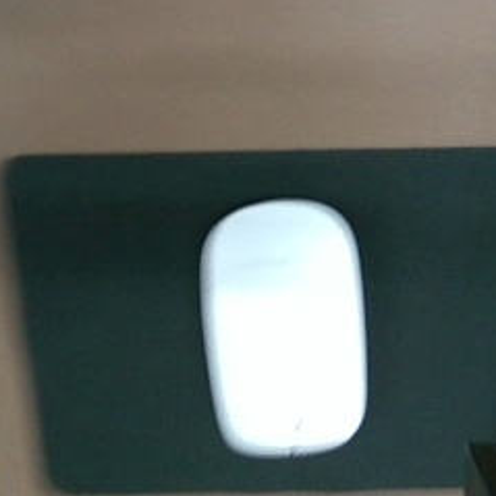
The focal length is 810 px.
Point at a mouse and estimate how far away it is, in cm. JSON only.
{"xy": [281, 322], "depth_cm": 31.5}
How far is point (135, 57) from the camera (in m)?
0.29
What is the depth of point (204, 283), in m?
0.32
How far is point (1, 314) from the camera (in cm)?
32.6
